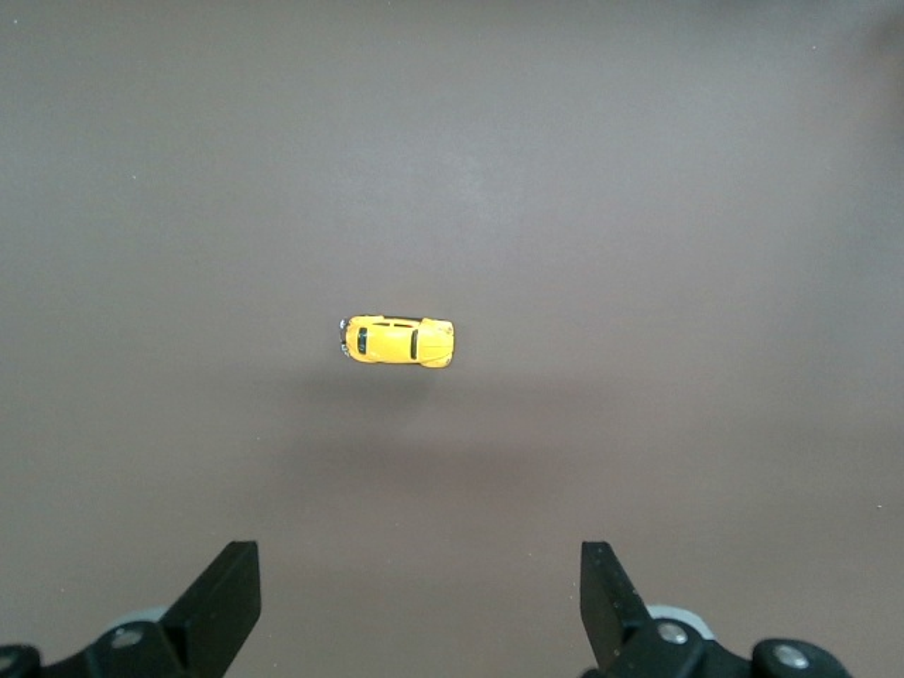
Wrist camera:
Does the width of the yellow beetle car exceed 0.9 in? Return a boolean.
True

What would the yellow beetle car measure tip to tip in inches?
4.3

